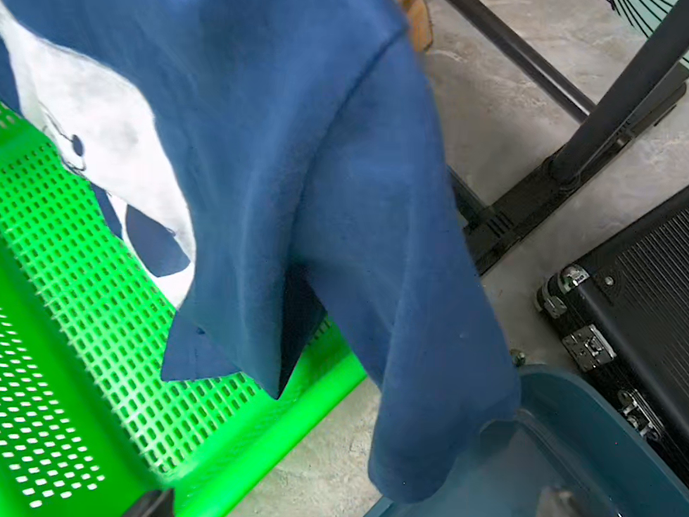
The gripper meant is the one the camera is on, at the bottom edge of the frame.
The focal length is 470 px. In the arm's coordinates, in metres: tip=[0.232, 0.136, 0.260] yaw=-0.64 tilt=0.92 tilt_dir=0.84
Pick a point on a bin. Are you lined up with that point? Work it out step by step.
Bin: pixel (666, 485)
Going straight down, the gripper lands at: (306, 497)
Error right in the image ≈ 0.214 m
Error up in the image ≈ 0.007 m
Image right, in the arm's axes = (cos(yaw), sin(yaw)) = (cos(-0.64), sin(-0.64)) = (0.802, -0.597)
Image up, in the arm's axes = (-sin(yaw), cos(yaw)) = (0.597, 0.802)
Move = error right × image right + error up × image up = 0.214 × (0.802, -0.597) + 0.007 × (0.597, 0.802) = (0.176, -0.122) m
Target = tip + move = (0.232, 0.136) + (0.176, -0.122) = (0.408, 0.014) m
Length of the move = √(0.176² + (-0.122)²) = 0.214 m
Lined up (within 0.02 m)? 0.214 ≥ 0.02, so no
